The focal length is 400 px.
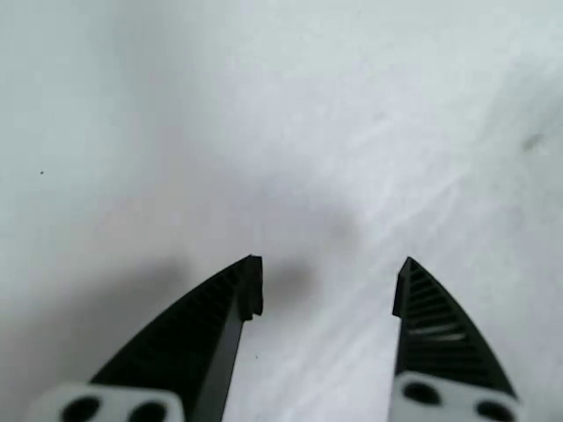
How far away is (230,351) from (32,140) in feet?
0.41

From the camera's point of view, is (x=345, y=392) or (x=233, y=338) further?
(x=345, y=392)

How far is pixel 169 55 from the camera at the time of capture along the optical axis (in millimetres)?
173

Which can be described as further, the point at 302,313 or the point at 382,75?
the point at 382,75

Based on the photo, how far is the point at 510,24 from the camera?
0.18m

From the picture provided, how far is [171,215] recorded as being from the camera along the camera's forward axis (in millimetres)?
155

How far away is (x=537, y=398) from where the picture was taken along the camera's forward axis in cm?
14.1

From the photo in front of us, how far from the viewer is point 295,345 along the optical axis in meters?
0.14

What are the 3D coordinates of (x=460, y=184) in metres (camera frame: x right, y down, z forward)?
(0.072, -0.011, 0.162)

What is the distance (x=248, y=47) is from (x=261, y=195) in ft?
0.22

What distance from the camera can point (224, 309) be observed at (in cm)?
10.5

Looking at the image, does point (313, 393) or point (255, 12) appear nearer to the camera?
point (313, 393)

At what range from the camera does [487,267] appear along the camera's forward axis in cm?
15.3

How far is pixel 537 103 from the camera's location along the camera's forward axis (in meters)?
0.17

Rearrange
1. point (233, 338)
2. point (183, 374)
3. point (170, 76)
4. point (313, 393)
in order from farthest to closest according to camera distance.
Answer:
point (170, 76) > point (313, 393) > point (233, 338) > point (183, 374)

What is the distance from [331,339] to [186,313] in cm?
6.3

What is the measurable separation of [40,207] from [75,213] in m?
0.01

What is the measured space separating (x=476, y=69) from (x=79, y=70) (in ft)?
0.56

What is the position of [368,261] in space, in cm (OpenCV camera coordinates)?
(3.3, 2.0, 15.2)

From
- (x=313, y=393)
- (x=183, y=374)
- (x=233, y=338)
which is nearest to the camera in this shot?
(x=183, y=374)

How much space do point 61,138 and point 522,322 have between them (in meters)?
0.19

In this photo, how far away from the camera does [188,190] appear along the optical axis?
0.517 feet

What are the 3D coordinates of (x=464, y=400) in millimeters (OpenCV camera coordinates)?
(33, 34, 72)
